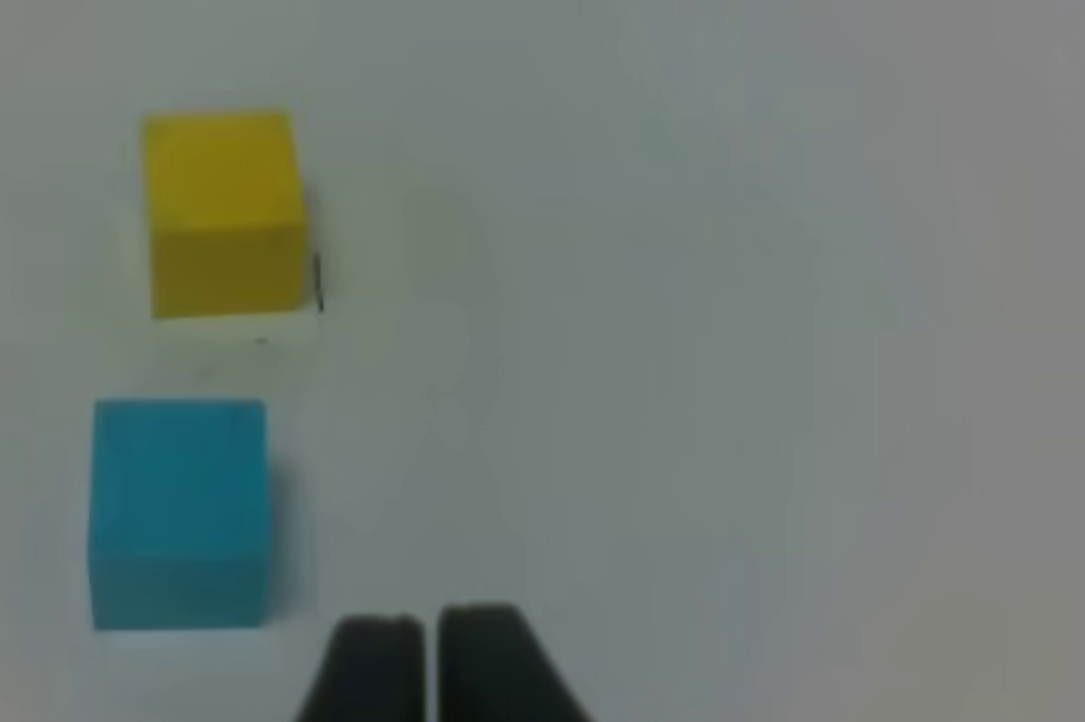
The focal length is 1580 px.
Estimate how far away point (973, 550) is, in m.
0.40
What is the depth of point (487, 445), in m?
0.41
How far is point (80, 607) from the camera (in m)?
0.37
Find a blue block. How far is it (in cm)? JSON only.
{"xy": [179, 484], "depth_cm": 35.4}
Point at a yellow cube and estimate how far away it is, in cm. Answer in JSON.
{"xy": [227, 195], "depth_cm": 40.4}
